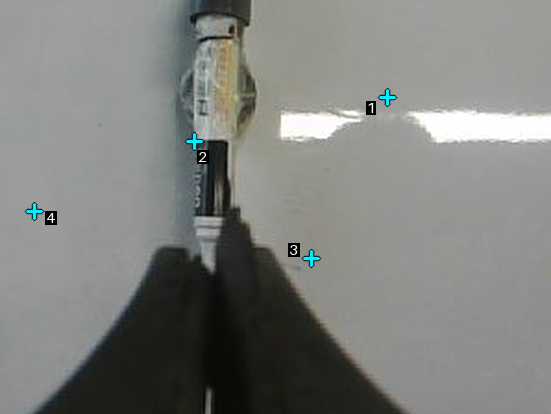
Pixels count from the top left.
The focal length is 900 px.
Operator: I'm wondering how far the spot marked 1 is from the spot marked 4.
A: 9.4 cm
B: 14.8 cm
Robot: B
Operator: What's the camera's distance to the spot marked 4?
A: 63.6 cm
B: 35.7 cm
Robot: B
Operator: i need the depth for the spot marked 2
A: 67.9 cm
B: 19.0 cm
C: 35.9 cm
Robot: C
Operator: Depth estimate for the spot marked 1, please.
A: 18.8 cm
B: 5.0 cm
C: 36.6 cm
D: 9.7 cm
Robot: C
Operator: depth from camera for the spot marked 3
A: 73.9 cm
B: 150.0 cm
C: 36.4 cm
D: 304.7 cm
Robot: C
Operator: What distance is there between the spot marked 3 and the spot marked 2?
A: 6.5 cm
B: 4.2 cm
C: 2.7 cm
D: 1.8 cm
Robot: A
